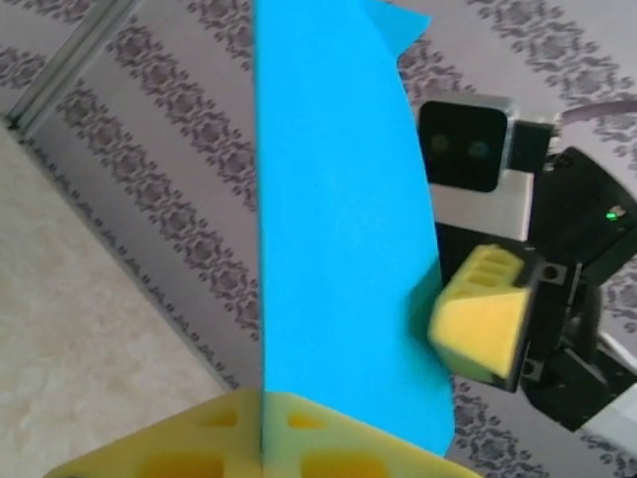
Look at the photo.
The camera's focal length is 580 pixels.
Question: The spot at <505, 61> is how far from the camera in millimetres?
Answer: 731mm

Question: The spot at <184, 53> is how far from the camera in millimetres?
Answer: 812mm

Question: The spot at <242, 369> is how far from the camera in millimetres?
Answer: 863mm

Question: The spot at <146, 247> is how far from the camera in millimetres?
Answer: 864mm

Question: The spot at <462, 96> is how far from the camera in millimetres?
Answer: 260mm

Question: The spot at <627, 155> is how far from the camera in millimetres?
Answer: 728mm

